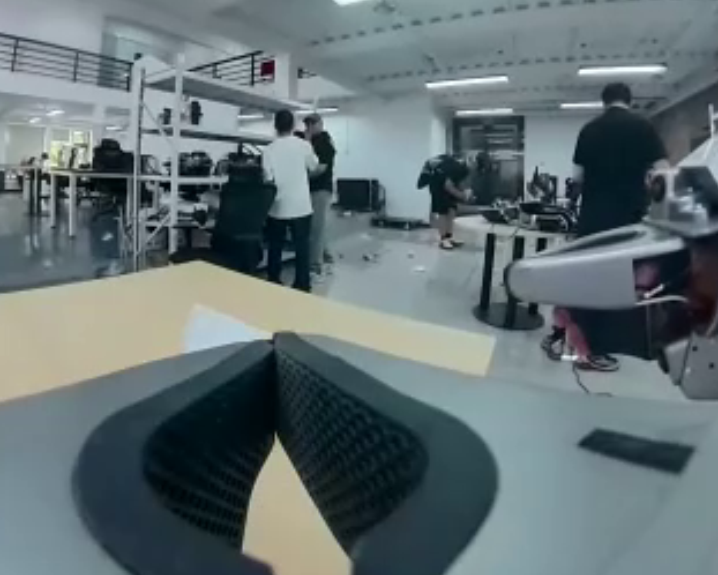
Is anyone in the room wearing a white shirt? Yes, one of the people standing in the background is wearing a white shirt.
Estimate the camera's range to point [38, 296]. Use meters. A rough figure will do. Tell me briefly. 0.6 m.
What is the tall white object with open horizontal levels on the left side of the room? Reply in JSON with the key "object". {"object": "shelving rack"}
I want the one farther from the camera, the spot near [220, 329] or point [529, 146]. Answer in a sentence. That's point [529, 146].
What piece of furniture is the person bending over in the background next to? The person bending over is next to a table with equipment on it.
